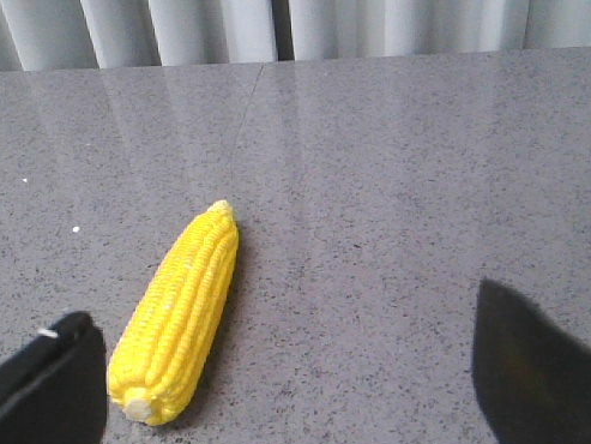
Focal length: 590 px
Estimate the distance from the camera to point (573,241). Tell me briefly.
Somewhere near 43.0 centimetres.
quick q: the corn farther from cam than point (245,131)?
no
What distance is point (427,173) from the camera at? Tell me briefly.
Roughly 51.4 centimetres.
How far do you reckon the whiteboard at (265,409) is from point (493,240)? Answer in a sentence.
I'd need a view that shows the whiteboard, and this one doesn't.
